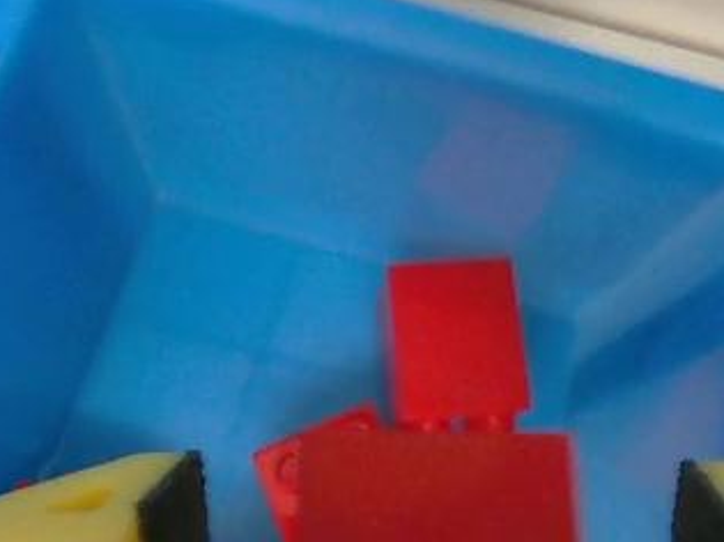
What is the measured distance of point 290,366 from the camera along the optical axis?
24.6cm

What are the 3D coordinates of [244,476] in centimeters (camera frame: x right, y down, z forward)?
(-2.9, 5.2, 23.8)

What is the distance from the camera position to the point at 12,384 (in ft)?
0.65

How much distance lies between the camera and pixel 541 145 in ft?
0.56

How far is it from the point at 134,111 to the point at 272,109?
0.04 m

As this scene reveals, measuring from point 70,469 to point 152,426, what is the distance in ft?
0.07

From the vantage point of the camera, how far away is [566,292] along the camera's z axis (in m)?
0.24

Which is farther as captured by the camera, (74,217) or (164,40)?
(74,217)

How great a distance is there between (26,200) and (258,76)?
5.0 cm

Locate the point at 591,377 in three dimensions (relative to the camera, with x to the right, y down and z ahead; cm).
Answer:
(5.9, 2.7, 23.0)

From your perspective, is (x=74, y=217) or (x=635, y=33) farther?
(x=635, y=33)

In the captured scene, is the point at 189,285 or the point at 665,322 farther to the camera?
the point at 189,285

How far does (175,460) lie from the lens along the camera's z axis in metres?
0.09

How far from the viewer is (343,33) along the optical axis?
0.511ft

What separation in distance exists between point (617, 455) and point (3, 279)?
13.1cm

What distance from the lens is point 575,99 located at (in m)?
0.16

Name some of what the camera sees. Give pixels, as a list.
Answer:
- blurred red brick [433,533]

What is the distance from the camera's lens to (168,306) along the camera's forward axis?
24.9cm
